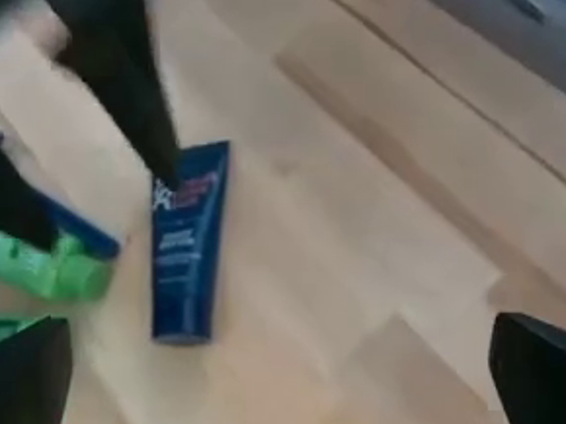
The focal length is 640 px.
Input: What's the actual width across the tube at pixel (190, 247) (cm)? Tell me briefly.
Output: From the image, the width of the tube at pixel (190, 247) is estimated at 3.3 cm.
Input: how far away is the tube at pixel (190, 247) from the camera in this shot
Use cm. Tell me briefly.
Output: The distance from the camera to the tube at pixel (190, 247) is 30.4 cm.
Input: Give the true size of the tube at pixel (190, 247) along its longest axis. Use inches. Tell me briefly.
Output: The length of the tube at pixel (190, 247) is about 4.0 in.
